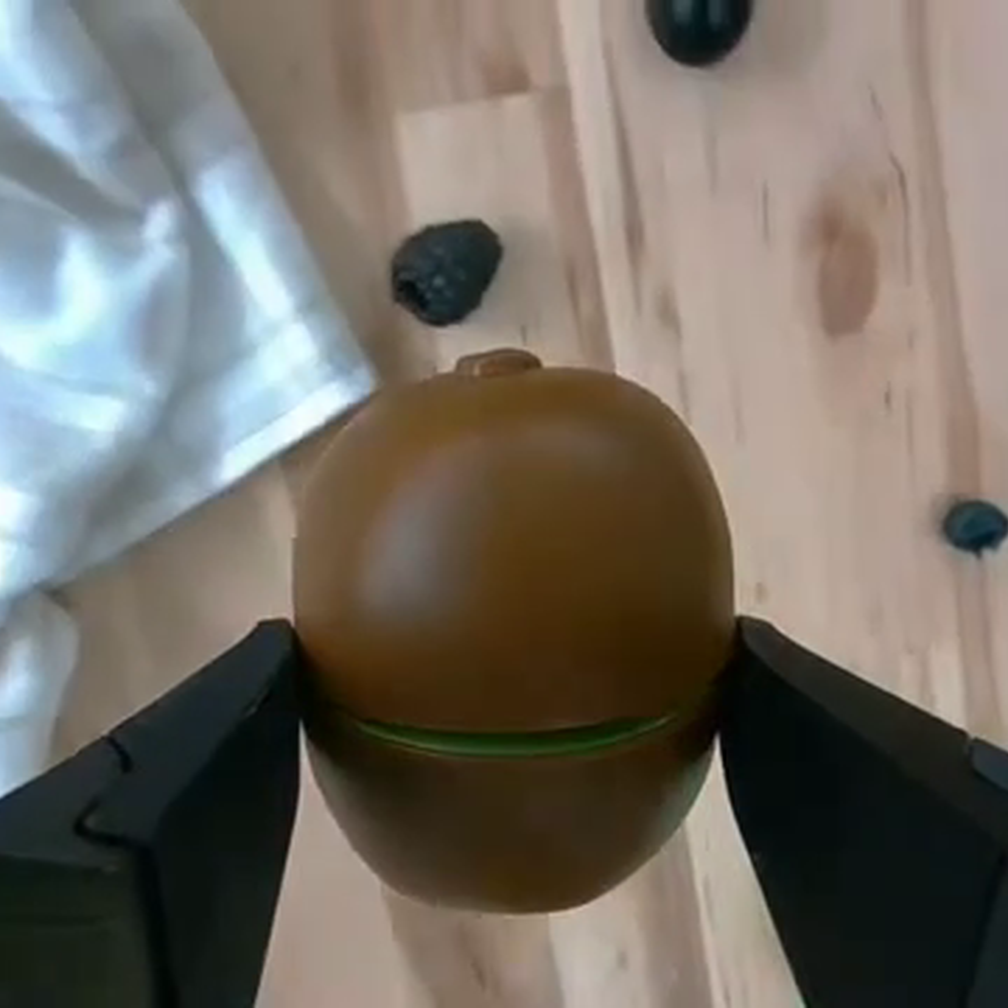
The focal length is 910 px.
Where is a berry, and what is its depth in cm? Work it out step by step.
Pixel: (446, 261)
Edge pixels: (418, 318), (468, 218)
Size in pixels = sqrt((468 - 418)^2 + (318 - 218)^2) = 112 px
Physical size: about 2.5 cm
Distance = focal length * physical size / size in pixels = 910 * 2.5 / 112 = 20.3 cm
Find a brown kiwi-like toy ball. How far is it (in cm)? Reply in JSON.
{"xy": [513, 578], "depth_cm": 8.6}
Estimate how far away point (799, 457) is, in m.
0.247
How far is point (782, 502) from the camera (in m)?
0.248
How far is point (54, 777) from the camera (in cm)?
6.7
